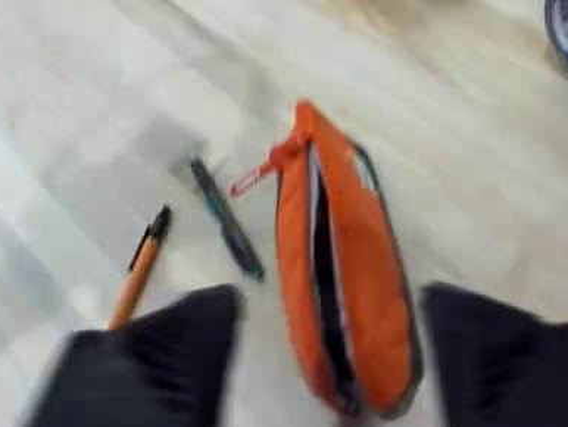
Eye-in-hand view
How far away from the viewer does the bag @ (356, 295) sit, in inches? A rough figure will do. 13 in
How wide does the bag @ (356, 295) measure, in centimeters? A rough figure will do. 9 cm
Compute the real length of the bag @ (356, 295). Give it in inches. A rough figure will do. 8 in
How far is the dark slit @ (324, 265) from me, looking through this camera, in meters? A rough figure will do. 0.32 m
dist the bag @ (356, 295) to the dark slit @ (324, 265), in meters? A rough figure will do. 0.03 m
